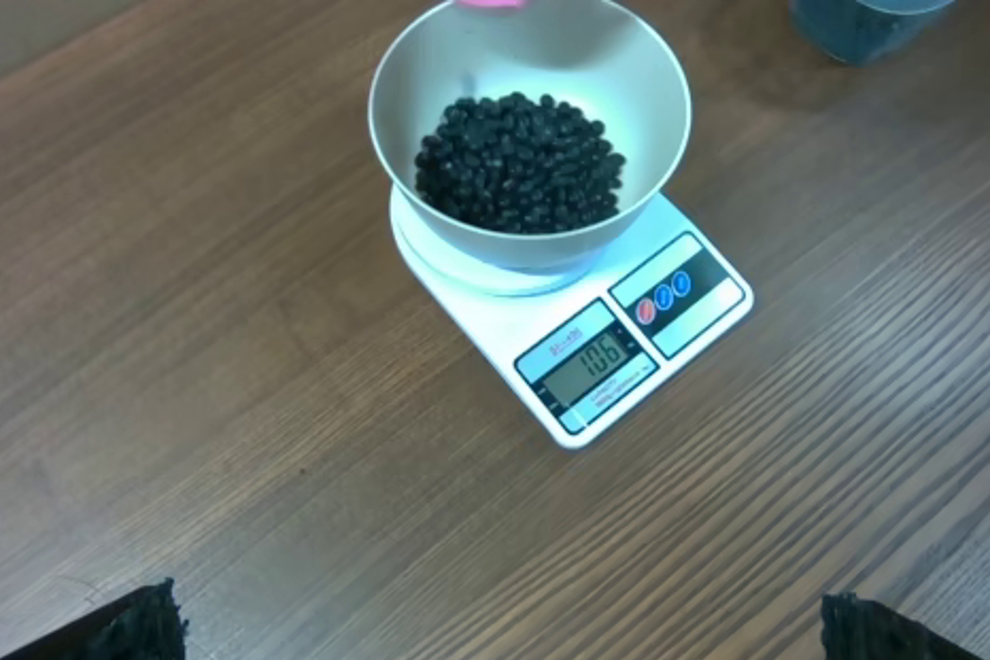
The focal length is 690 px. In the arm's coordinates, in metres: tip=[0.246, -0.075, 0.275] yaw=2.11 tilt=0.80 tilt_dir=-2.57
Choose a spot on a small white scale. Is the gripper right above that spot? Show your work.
Small white scale: at (589, 332)
Spot straight below the gripper: (532, 629)
Gap right in the picture ≈ 0.033 m
Gap up in the picture ≈ 0.163 m
Picture right, in the arm's axes = (cos(yaw), sin(yaw)) = (cos(2.11), sin(2.11)) = (-0.513, 0.858)
Picture up, in the arm's axes = (-sin(yaw), cos(yaw)) = (-0.858, -0.513)
Move = gap right × picture right + gap up × picture up = 0.033 × (-0.513, 0.858) + 0.163 × (-0.858, -0.513) = (-0.157, -0.055) m
Target = tip + move = (0.246, -0.075) + (-0.157, -0.055) = (0.089, -0.130) m
Length of the move = √((-0.157)² + (-0.055)²) = 0.166 m
Lined up (within 0.02 m)? 0.166 ≥ 0.02, so no
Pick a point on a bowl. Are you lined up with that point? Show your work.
Bowl: at (570, 49)
Spot straight below the gripper: (532, 629)
Gap right in the picture ≈ 0.022 m
Gap up in the picture ≈ 0.325 m
Picture right, in the arm's axes = (cos(yaw), sin(yaw)) = (cos(2.11), sin(2.11)) = (-0.513, 0.858)
Picture up, in the arm's axes = (-sin(yaw), cos(yaw)) = (-0.858, -0.513)
Move = gap right × picture right + gap up × picture up = 0.022 × (-0.513, 0.858) + 0.325 × (-0.858, -0.513) = (-0.290, -0.148) m
Target = tip + move = (0.246, -0.075) + (-0.290, -0.148) = (-0.044, -0.223) m
Length of the move = √((-0.290)² + (-0.148)²) = 0.326 m
Lined up (within 0.02 m)? 0.326 ≥ 0.02, so no
